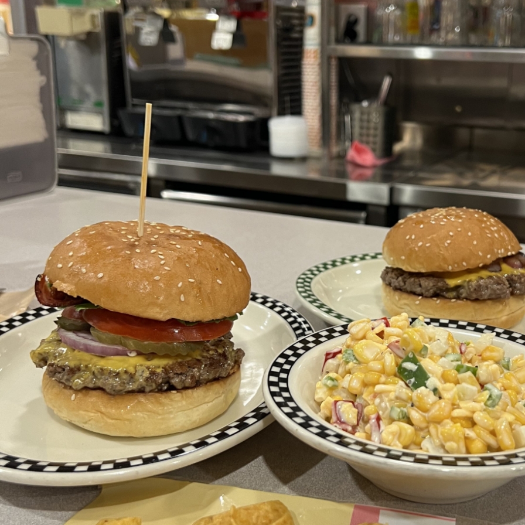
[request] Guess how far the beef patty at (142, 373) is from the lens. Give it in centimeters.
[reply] Roughly 57.3 cm.
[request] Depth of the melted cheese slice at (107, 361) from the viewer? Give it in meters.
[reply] Its depth is about 0.582 m.
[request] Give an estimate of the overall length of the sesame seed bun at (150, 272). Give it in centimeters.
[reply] 11.3 cm, roughly.
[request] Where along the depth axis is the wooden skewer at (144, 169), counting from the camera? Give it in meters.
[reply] Approximately 0.598 m.
